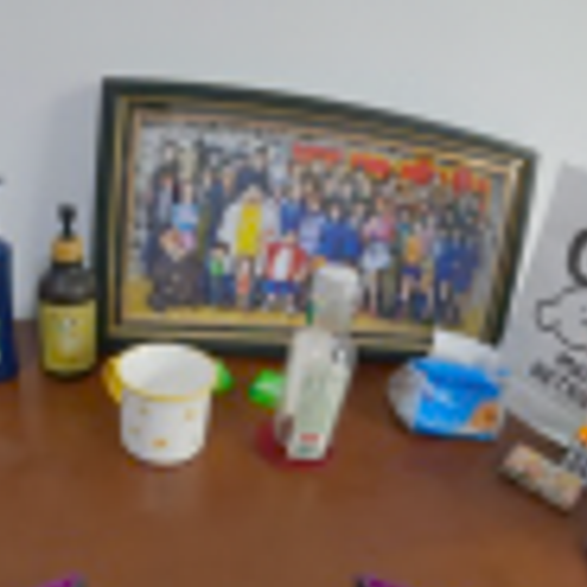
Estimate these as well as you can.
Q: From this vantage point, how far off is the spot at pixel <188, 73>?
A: 65.4cm
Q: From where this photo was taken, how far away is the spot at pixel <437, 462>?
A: 60.7cm
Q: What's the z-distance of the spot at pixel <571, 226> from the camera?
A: 64.3cm
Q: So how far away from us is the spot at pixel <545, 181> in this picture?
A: 84.1cm
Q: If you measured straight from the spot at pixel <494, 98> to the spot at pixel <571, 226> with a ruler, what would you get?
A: 23.7cm
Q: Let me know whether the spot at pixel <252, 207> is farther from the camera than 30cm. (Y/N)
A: Y
